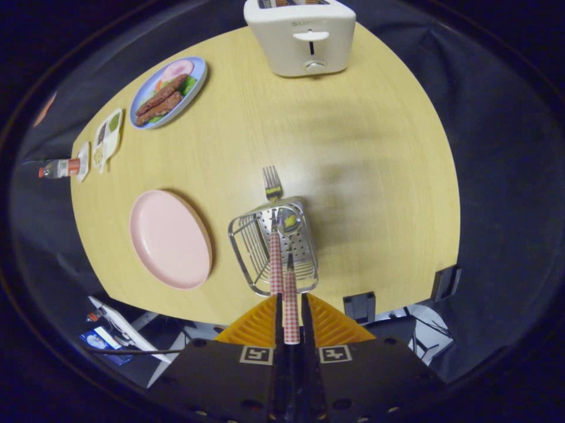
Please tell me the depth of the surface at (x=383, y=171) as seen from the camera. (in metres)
0.244 m
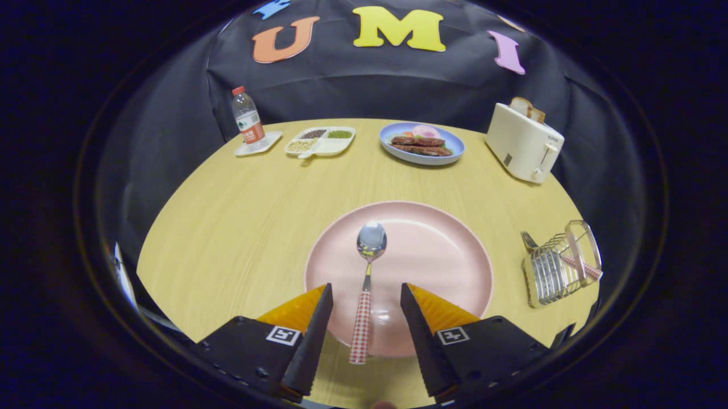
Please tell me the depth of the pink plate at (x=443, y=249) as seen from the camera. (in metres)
0.206 m
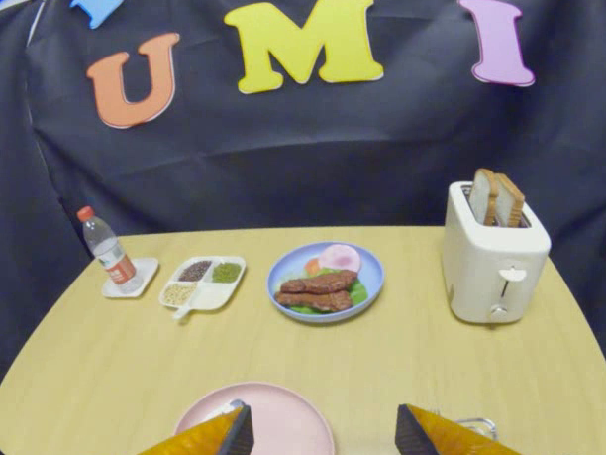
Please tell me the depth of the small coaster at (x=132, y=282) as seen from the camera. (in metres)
0.607 m
